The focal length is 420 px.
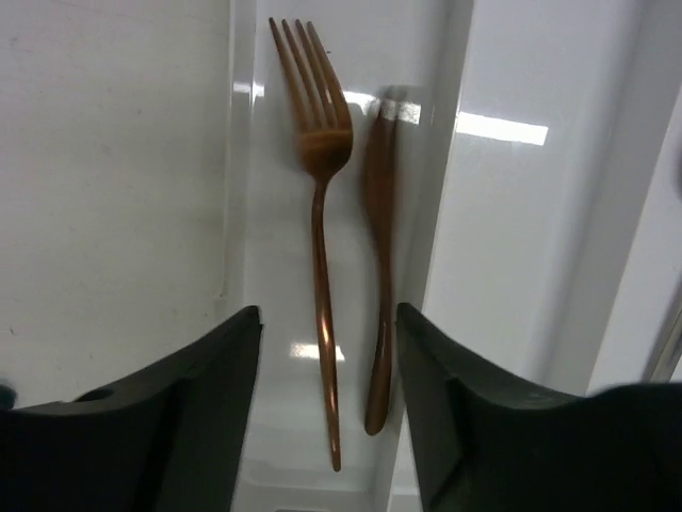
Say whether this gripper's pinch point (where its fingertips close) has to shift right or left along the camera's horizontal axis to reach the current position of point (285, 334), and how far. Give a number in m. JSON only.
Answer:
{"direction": "left", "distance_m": 0.023}

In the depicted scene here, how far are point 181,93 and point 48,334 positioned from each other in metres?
0.13

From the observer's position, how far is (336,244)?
191mm

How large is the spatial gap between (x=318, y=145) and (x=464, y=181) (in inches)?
2.63

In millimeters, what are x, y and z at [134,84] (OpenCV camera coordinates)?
(-86, -72, 172)

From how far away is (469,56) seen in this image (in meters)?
0.17

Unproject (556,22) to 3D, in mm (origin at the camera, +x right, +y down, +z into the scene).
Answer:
(86, -95, 168)

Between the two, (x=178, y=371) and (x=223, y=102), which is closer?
(x=178, y=371)

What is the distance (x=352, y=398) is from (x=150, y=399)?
0.516ft

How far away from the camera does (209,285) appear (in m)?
0.20

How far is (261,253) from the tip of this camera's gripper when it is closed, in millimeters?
57

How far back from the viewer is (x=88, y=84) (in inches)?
6.73

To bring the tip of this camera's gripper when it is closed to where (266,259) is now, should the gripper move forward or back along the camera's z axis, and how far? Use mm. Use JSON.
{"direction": "forward", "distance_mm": 43}

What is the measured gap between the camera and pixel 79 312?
0.658 ft

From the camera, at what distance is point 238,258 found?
0.632 ft

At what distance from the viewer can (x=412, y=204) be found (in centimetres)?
18.7

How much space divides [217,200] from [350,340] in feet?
0.30

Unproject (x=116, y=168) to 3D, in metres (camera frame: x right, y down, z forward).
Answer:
(-0.098, -0.039, 0.181)

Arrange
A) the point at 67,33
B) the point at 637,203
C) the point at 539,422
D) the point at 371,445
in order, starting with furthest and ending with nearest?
the point at 371,445 > the point at 637,203 > the point at 67,33 > the point at 539,422

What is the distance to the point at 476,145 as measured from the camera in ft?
0.59

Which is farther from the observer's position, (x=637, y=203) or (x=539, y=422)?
(x=637, y=203)

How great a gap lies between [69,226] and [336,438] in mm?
164

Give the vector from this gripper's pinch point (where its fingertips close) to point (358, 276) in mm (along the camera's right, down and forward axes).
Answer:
(12, -11, 47)

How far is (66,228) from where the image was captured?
18.8 centimetres

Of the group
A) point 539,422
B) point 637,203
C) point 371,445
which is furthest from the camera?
point 371,445

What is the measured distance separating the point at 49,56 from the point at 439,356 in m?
0.19
